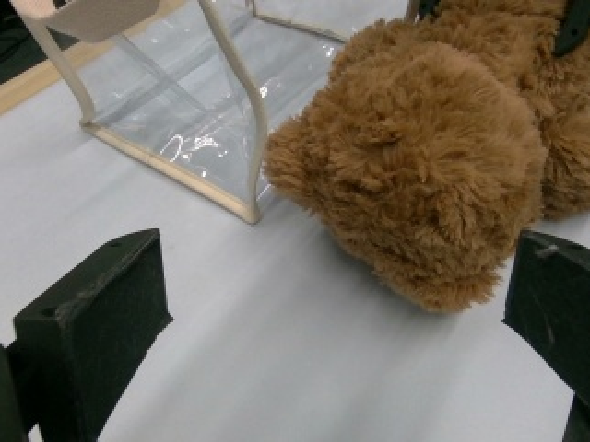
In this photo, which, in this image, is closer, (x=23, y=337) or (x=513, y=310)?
(x=23, y=337)

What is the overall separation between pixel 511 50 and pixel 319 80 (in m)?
0.22

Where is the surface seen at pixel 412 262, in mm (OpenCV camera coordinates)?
(58, 20, 196)

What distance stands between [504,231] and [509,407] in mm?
100

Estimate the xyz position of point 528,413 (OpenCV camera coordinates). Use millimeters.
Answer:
(122, 101, 207)

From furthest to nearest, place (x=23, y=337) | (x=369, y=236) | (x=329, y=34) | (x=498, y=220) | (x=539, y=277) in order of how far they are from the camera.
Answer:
(x=329, y=34) → (x=369, y=236) → (x=498, y=220) → (x=539, y=277) → (x=23, y=337)

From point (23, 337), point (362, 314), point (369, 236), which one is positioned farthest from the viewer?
point (362, 314)

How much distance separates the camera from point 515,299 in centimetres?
9.3

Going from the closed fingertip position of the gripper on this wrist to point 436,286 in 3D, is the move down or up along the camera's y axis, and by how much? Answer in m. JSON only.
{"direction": "down", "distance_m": 0.027}

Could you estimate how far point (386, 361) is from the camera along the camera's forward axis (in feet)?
0.75

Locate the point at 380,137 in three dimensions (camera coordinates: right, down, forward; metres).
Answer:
(0.037, -0.036, 0.173)

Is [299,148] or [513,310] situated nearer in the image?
[513,310]

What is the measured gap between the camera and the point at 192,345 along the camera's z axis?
0.24 meters

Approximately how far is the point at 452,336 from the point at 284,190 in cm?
13.1

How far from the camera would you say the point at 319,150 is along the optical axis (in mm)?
194

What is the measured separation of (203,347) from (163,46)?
1.138ft

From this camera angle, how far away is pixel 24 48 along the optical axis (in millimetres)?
1761

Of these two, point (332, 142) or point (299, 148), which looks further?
point (299, 148)

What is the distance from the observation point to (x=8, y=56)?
1725mm

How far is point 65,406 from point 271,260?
21.1 centimetres

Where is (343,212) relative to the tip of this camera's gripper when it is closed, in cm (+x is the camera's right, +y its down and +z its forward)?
(1.2, -1.0, 8.2)

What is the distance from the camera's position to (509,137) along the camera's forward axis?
0.17m

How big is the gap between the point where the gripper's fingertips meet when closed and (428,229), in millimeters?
75

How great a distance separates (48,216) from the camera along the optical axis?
1.000 feet

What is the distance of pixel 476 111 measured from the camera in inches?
6.74

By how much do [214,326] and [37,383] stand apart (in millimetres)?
189

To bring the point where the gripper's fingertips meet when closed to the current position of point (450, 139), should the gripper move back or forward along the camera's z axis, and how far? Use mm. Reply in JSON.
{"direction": "forward", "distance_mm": 54}
